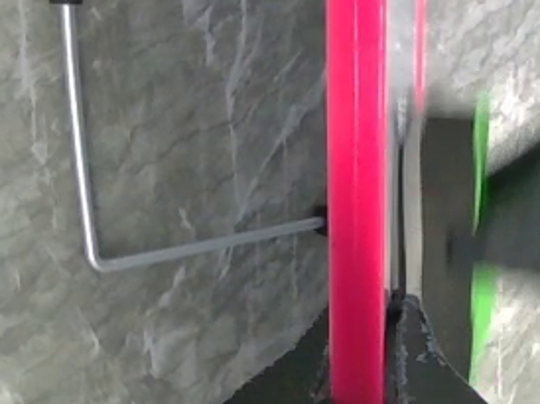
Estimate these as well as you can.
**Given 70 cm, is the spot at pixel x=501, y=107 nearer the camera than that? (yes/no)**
Yes.

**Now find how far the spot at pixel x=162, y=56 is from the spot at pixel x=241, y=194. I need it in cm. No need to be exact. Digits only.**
7

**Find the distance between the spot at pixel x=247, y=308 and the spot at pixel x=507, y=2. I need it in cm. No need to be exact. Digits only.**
21

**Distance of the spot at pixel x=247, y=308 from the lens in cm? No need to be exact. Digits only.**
35

